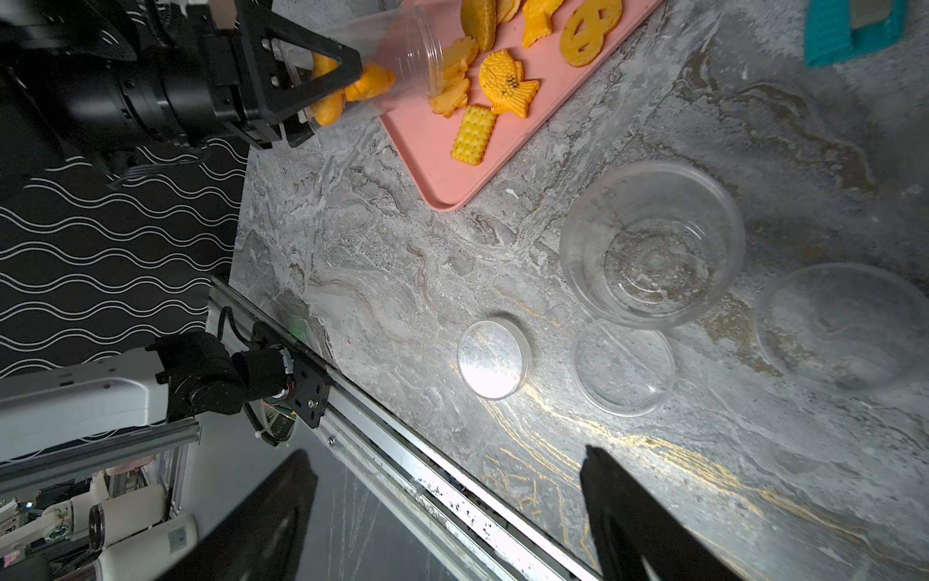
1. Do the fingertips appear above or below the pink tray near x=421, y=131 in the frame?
Below
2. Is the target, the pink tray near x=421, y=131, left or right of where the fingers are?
Left
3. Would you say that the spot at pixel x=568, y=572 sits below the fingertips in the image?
Yes
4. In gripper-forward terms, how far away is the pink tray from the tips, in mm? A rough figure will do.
311 mm
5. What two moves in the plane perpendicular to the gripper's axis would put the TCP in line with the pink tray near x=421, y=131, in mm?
Left: 34 mm; up: 69 mm
